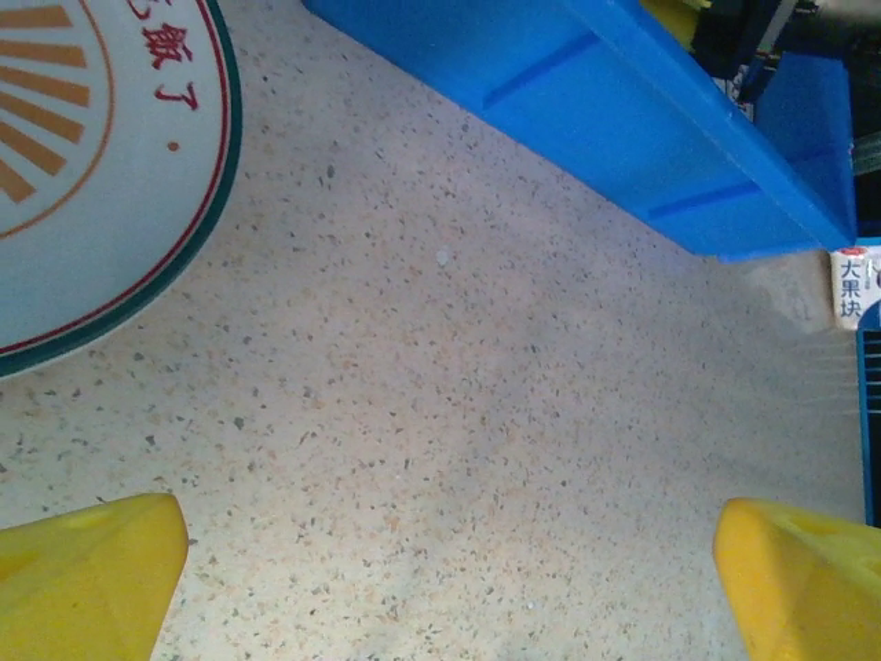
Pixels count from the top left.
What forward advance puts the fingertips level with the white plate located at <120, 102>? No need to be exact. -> 11 centimetres
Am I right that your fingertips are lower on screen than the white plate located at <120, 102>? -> yes
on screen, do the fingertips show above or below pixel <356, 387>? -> below
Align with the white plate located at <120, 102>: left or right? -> left
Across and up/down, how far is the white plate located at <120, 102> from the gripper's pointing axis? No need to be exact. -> left by 10 centimetres and up by 6 centimetres
